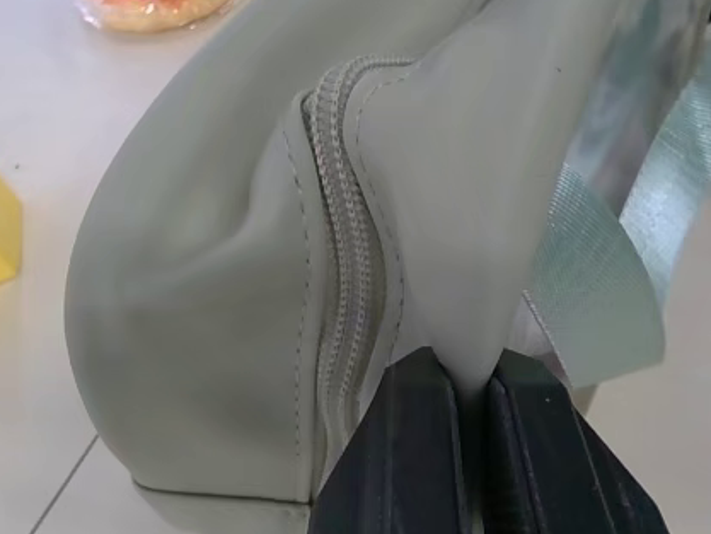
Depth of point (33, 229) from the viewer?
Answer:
approximately 33.4 centimeters
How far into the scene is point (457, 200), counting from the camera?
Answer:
approximately 8.8 centimeters
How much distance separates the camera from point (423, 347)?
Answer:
approximately 8.5 centimeters
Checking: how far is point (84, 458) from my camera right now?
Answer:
approximately 25.2 centimeters
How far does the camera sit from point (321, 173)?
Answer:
approximately 10.2 centimeters
